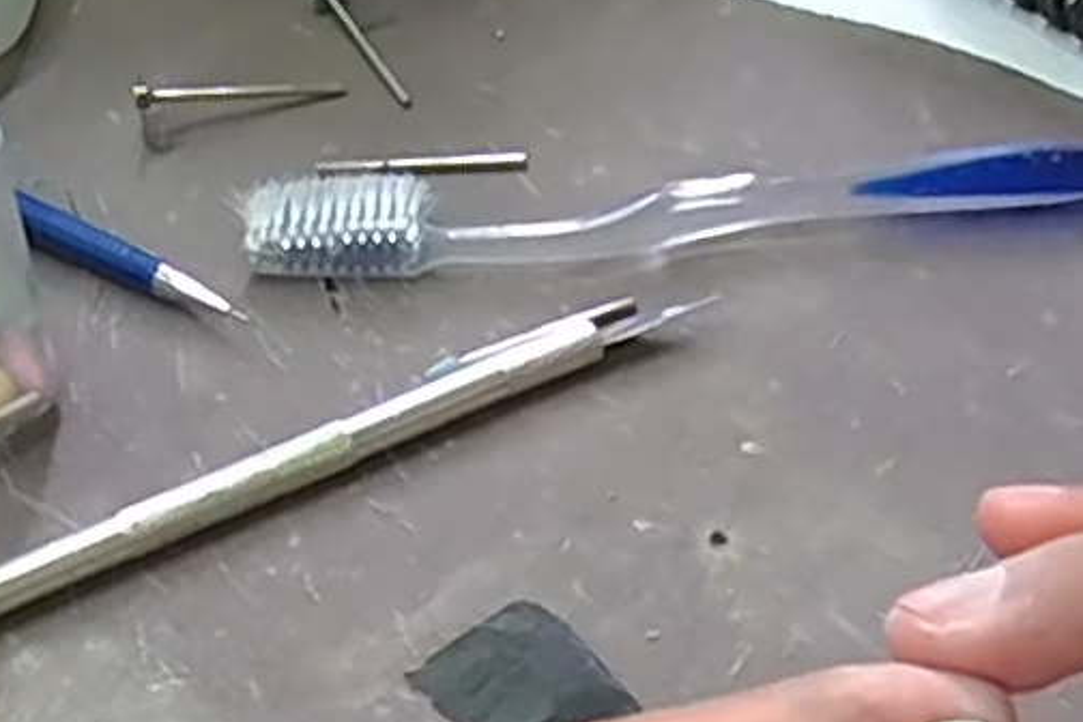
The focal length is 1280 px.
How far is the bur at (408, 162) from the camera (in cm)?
27.0
